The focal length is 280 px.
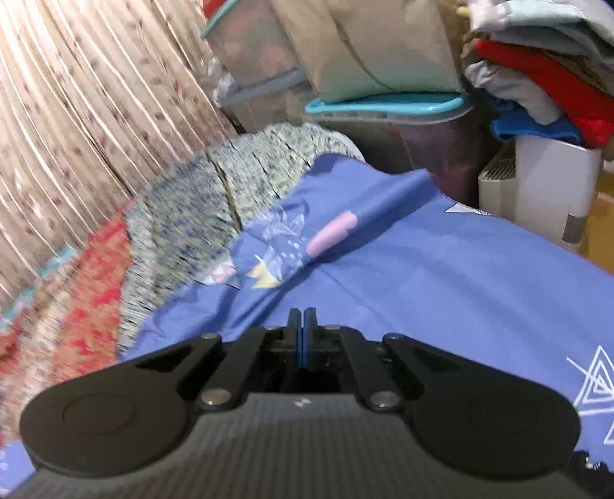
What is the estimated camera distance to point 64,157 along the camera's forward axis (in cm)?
80.0

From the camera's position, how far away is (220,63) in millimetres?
943

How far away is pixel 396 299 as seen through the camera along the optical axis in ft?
1.01

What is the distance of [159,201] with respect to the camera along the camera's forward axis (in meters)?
0.68

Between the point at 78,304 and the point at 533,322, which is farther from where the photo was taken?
the point at 78,304

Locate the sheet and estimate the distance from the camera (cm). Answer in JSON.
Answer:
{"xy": [441, 276], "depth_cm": 29.6}

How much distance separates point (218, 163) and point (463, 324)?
613 mm

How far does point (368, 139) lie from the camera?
0.49 m

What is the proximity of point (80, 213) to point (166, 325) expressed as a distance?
0.91 metres

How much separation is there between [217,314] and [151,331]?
0.437 ft

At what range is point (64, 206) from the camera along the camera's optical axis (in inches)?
34.53

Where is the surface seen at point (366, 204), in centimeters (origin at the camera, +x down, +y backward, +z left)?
(-5.9, -38.4, -9.3)

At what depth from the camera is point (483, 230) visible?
30.7 centimetres

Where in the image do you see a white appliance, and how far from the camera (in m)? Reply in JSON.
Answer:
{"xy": [537, 184], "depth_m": 0.290}

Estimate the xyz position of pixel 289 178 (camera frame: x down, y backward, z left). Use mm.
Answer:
(-127, -517, 16)

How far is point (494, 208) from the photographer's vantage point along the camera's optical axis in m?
0.37

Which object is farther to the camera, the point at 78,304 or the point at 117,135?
the point at 117,135

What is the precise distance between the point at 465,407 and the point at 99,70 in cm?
125.8

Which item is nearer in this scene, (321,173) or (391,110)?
(391,110)
